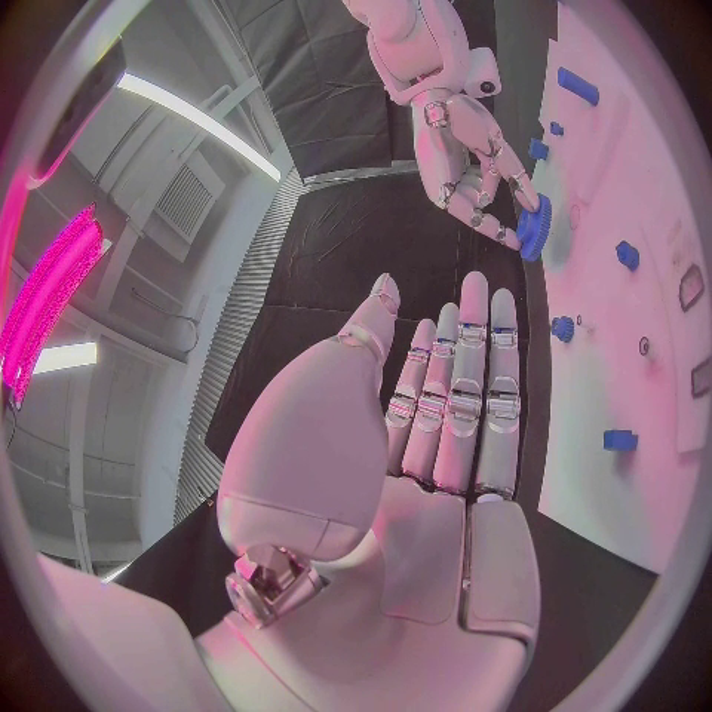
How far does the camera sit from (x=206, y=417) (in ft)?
3.465

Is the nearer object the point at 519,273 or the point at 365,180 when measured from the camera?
the point at 519,273

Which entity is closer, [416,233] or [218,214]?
[416,233]

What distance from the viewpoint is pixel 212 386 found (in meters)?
1.103

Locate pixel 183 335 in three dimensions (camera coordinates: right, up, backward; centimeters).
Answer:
(-148.4, 15.8, -129.4)

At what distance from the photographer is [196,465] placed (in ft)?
3.251

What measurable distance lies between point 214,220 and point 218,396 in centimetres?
143.5

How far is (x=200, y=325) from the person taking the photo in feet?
4.206

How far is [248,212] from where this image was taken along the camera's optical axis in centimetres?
146.1

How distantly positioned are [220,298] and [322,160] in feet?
3.558

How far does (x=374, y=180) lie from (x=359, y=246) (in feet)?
1.445

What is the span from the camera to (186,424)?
111.8cm

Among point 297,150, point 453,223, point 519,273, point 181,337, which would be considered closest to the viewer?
point 519,273

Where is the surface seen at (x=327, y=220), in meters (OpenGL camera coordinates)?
(-0.190, 0.658, -1.063)

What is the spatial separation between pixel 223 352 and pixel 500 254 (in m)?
1.585

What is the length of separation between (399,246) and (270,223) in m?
1.088

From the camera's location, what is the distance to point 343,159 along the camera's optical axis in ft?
3.318

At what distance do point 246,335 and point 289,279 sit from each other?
0.376 m

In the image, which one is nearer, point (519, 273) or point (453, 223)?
point (519, 273)

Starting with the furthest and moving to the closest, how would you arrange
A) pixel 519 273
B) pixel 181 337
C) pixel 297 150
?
pixel 181 337 > pixel 297 150 > pixel 519 273

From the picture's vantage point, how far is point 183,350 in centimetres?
126.5

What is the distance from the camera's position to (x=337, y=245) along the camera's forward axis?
976 mm

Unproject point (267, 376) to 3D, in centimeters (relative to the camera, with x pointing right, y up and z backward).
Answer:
(-45.2, -6.6, -92.2)
